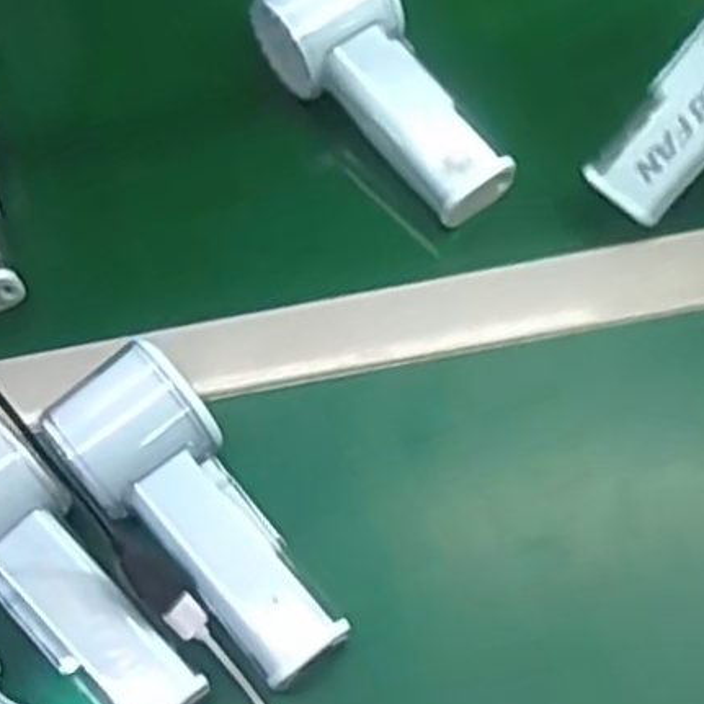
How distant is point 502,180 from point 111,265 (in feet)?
1.384

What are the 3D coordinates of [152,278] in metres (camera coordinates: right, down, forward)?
(-0.163, -0.058, 0.869)

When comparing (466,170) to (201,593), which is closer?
(201,593)

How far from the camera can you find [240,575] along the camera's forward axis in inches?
16.31

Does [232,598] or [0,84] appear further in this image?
[0,84]

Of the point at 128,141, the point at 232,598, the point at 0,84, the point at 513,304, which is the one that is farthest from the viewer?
the point at 128,141

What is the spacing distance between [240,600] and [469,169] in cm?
23.2

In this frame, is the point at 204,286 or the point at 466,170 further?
the point at 204,286

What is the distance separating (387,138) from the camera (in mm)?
531

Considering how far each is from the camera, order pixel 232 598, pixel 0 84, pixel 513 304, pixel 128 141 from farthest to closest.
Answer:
pixel 128 141, pixel 0 84, pixel 513 304, pixel 232 598

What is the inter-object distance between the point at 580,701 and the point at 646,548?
0.071 m

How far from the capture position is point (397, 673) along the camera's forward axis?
428 millimetres

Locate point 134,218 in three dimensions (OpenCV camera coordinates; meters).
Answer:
(-0.175, -0.105, 0.859)

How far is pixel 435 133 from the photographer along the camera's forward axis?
0.525m

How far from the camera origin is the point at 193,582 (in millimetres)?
415

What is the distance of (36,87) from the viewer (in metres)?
0.787

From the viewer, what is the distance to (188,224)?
34.72 inches

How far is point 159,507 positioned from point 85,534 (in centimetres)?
3.2

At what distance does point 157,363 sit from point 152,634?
0.110 m

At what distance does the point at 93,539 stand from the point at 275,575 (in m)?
0.076

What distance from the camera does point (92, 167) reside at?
0.832 m

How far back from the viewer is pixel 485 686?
1.418ft

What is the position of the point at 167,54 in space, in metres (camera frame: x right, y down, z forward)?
(-0.143, -0.224, 0.837)
